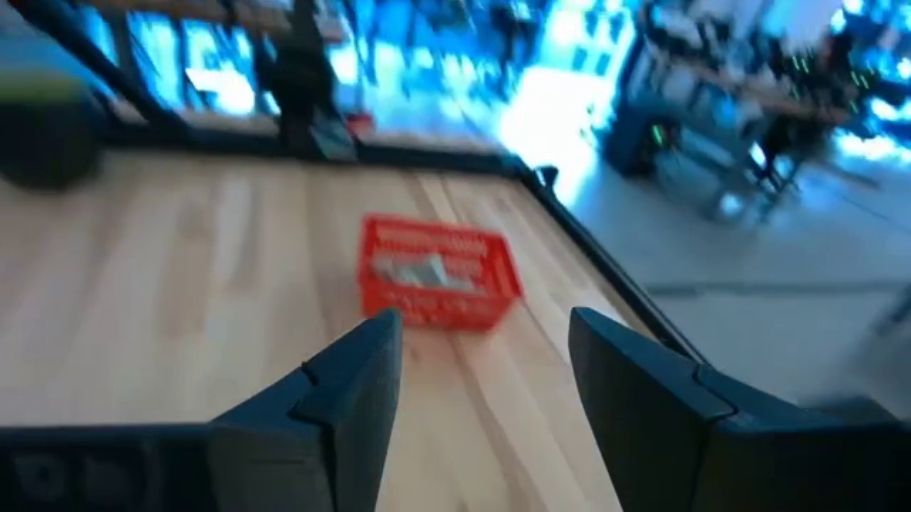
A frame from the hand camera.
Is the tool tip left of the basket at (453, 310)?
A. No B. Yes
A.
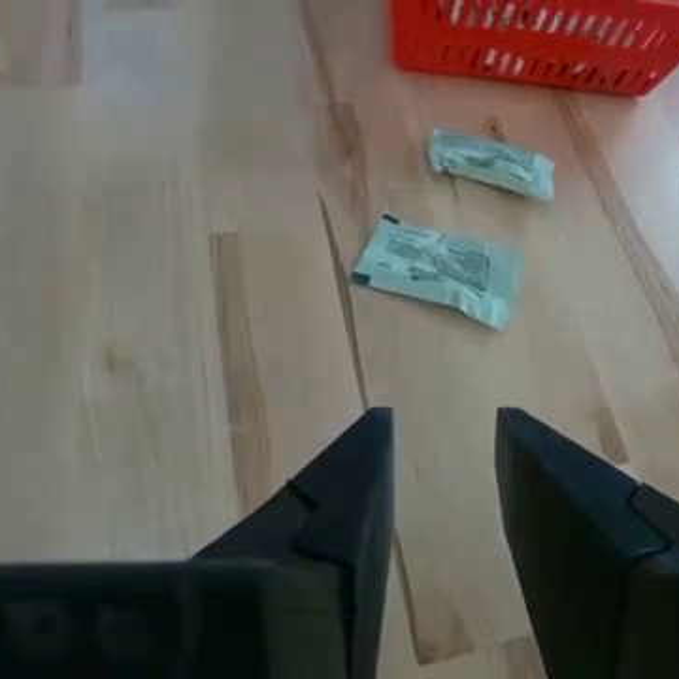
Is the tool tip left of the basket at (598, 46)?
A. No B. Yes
B.
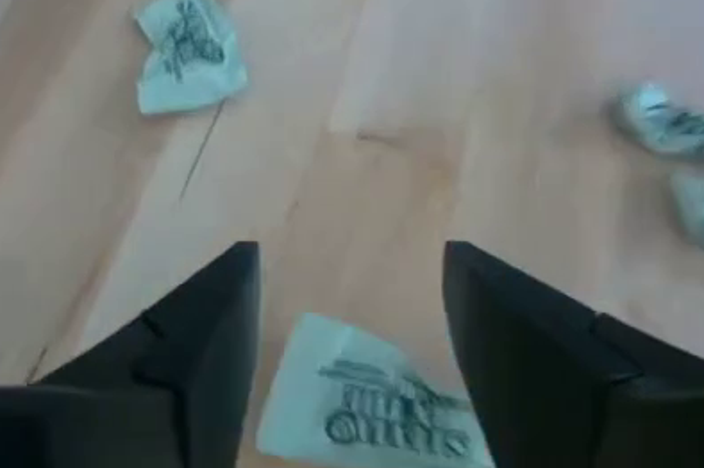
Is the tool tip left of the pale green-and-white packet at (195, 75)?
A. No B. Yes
A.
